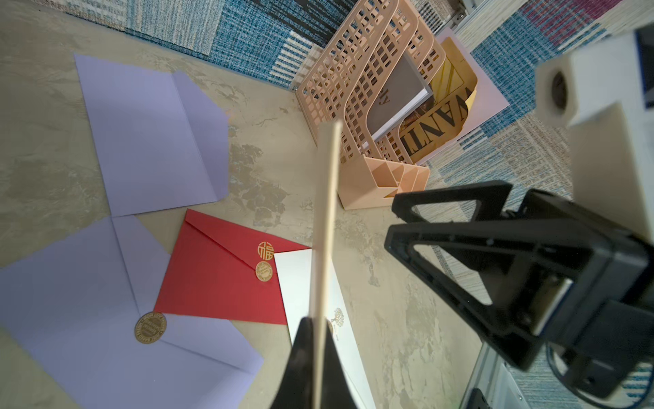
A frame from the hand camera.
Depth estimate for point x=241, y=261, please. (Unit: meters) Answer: 0.292 meters
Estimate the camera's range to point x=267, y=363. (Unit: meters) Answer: 0.257 meters
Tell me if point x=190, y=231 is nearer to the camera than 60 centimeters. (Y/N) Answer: Y
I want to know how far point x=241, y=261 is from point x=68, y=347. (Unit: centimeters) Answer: 15.4 centimeters
